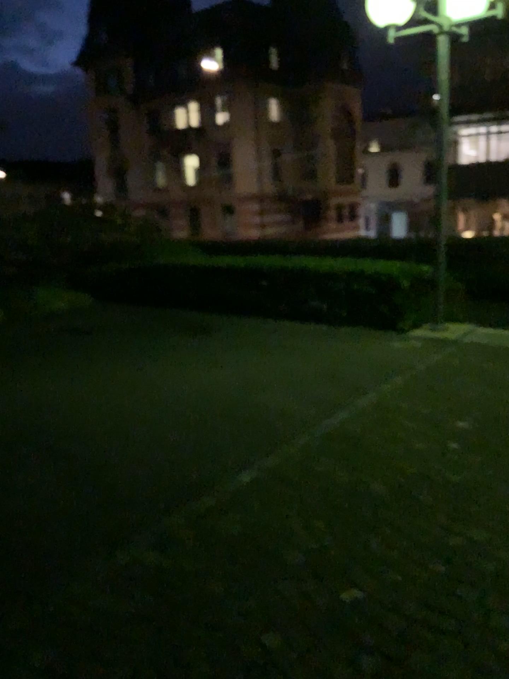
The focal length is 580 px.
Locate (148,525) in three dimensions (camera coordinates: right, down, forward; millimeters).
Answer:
(-510, 938, 2795)

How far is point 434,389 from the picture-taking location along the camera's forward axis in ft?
15.1

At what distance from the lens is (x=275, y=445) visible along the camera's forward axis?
366 cm

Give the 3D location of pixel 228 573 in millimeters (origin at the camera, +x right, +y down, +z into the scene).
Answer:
(-106, 1007, 2406)

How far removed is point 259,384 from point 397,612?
2901 mm

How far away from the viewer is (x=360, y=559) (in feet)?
8.07

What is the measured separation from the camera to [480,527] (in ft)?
8.68

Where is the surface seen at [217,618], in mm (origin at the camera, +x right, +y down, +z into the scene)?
(-134, 1064, 2143)

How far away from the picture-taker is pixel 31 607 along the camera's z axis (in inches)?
88.1

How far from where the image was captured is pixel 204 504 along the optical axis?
2.97 metres

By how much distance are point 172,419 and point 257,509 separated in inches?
58.1

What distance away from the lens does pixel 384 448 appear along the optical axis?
11.6ft

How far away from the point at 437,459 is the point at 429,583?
1.17 meters

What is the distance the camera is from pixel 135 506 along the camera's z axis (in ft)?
9.74

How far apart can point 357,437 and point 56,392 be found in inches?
105

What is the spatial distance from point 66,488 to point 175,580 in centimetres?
111

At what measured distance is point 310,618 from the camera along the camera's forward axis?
6.95ft
